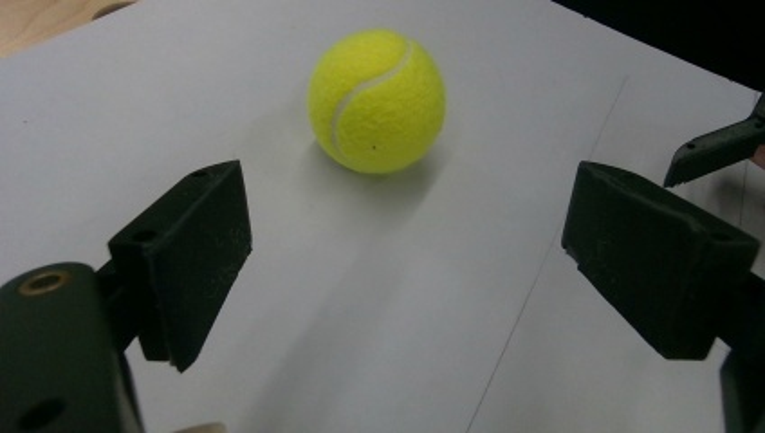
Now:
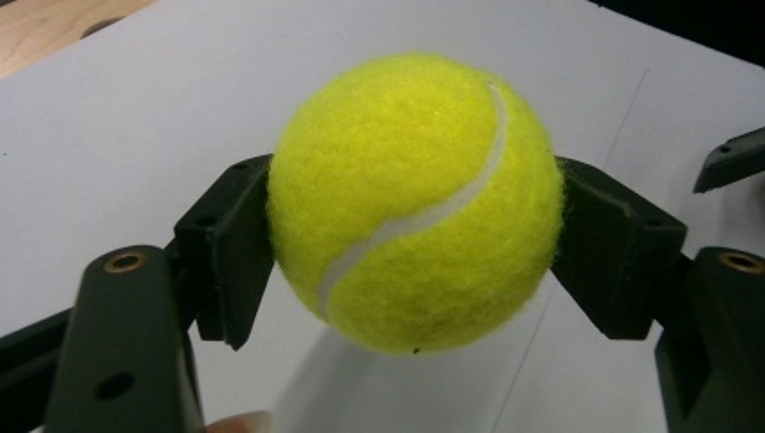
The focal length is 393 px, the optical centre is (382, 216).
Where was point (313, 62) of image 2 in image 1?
[320, 52]
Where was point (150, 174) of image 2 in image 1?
[167, 146]
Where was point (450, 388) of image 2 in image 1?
[448, 346]
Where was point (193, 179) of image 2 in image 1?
[209, 153]
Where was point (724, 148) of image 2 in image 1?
[690, 145]
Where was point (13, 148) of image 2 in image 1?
[33, 117]
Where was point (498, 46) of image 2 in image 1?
[493, 47]
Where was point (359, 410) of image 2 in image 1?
[367, 363]
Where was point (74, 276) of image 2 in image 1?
[97, 236]
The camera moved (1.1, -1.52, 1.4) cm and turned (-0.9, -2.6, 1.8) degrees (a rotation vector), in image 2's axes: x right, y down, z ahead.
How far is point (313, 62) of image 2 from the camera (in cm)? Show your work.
In image 1: (320, 52)
Lens distortion: small
Without the rotation = (320, 52) rotated by (0.9, 2.6, -1.8) degrees = (333, 48)
Parallax in x = 333 - 313 = 20 px
Pixels from centre = 333 - 382 = -49 px
Depth = (focal length × move right - pixels from centre × move ahead) / parallax = (393 × 1.1 - (-49) × 1.4) / 20 = (432.3 - (-68.6)) / 20 = 500.9 / 20 = 25.0 cm
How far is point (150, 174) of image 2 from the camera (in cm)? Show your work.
In image 1: (167, 146)
Lens distortion: small
Without the rotation = (167, 146) rotated by (0.9, 2.6, -1.8) degrees = (187, 148)
Parallax in x = 187 - 150 = 37 px
Pixels from centre = 187 - 382 = -195 px
Depth = (focal length × move right - pixels from centre × move ahead) / parallax = (393 × 1.1 - (-195) × 1.4) / 37 = (432.3 - (-273)) / 37 = 705.3 / 37 = 19.1 cm
